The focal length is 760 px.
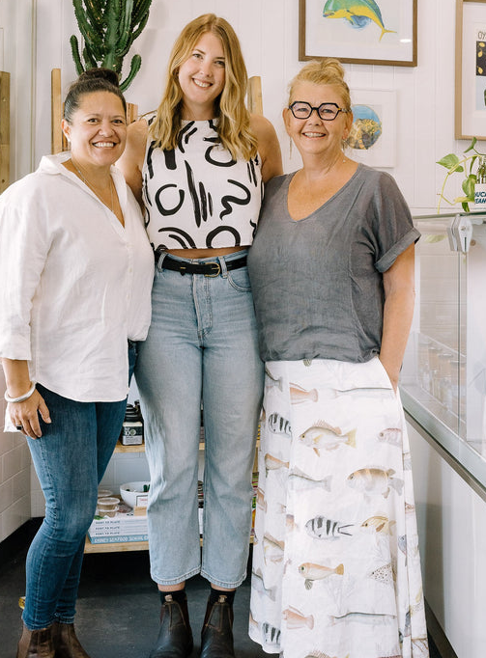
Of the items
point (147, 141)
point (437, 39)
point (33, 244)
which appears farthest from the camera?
point (437, 39)

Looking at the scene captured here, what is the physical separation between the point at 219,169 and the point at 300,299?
420 mm

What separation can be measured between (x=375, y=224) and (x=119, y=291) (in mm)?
658

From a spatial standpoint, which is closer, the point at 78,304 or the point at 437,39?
the point at 78,304

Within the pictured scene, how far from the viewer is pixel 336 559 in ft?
6.31

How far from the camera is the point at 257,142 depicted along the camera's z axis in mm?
2100

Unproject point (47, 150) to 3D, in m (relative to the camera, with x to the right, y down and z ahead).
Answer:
(-0.82, -0.75, 3.10)

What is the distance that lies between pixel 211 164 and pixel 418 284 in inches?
30.5

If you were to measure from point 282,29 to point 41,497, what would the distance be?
2.22 meters

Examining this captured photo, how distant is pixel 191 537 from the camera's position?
2156mm

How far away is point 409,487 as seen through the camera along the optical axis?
196 cm

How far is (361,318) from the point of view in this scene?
1911 millimetres

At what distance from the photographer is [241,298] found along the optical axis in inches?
79.6

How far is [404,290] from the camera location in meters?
1.92

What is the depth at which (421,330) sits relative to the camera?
7.70 ft

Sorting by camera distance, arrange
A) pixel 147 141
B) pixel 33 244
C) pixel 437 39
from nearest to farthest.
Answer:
pixel 33 244 → pixel 147 141 → pixel 437 39

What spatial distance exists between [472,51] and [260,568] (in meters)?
2.45

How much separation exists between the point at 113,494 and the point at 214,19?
190 cm

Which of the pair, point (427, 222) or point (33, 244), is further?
point (427, 222)

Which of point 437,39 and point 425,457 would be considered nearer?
point 425,457

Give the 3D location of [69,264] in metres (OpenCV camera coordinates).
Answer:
(-0.41, -0.15, 1.77)

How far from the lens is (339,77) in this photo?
1909mm

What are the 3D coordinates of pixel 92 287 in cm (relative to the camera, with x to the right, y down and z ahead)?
(-36, -10, 179)
